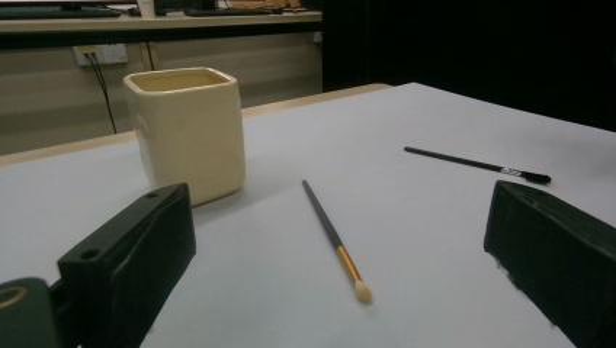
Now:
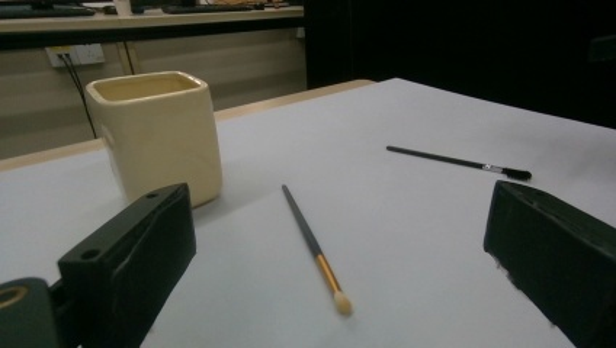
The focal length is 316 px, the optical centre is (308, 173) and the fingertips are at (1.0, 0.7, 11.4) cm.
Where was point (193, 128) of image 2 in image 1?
[222, 121]
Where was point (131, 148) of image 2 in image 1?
[163, 138]
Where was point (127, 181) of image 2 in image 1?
[157, 170]
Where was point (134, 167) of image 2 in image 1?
[165, 156]
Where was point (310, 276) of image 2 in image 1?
[331, 266]
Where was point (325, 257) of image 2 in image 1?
[345, 248]
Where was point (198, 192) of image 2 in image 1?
[222, 183]
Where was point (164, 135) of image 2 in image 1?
[195, 127]
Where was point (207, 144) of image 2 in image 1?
[234, 137]
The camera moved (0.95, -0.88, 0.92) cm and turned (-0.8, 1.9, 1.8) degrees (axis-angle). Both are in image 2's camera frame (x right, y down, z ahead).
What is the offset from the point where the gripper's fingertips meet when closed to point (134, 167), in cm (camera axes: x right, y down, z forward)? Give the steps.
Same point in image 1: (165, 156)
Lens distortion: small
With the camera's turn undone = (165, 156) rotated by (0.8, -1.9, -1.8) degrees = (152, 156)
Parallax in x = 152 - 134 = 18 px
Pixels from centre = 152 - 308 = -156 px
Depth = (focal length × move right - pixels from centre × move ahead) / parallax = (316 × 0.95 - (-156) × 0.92) / 18 = (300.2 - (-143.52)) / 18 = 443.72 / 18 = 24.7 cm
Right of the camera = (x - centre x) × depth / focal length = (134 - 308) × 24.7 / 316 = -13.6 cm
Down from the camera = (y - centre y) × depth / focal length = (167 - 173) × 24.7 / 316 = -0.5 cm
From the fingertips = (right, down, depth) - fingertips = (-13.6, -0.5, 24.7) - (1.0, 0.7, 11.4) = (-14.6, -1.2, 13.3) cm
Between the fingers? no
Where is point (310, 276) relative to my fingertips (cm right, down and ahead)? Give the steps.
Same point in image 1: (331, 266)
Lens distortion: small, but the parallax is too slight for a reliable depth
Depth ≈ 22.9 cm
Right of the camera = (x - centre x) × depth / focal length = (310 - 308) × 22.9 / 316 = 0.1 cm
Down from the camera = (y - centre y) × depth / focal length = (276 - 173) × 22.9 / 316 = 7.5 cm
From the fingertips = (right, down, depth) - fingertips = (0.1, 7.5, 22.9) - (1.0, 0.7, 11.4) = (-0.9, 6.8, 11.5) cm
Between the fingers? no
